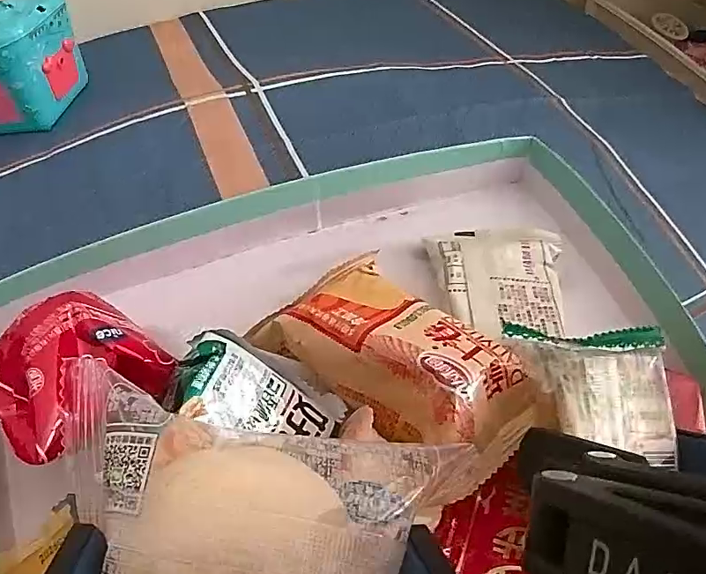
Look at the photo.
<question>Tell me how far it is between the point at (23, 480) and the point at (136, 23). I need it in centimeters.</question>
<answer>Roughly 39.6 cm in a straight line.</answer>
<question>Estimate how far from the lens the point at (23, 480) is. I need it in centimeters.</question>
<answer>The depth is 17.1 cm.</answer>
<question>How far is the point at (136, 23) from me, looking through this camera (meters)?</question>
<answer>The camera is 0.410 m from the point at (136, 23).</answer>
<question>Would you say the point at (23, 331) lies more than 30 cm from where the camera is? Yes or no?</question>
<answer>no</answer>
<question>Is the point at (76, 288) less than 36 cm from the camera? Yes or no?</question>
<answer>yes</answer>
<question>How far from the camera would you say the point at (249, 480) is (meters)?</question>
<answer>Somewhere near 0.099 m.</answer>
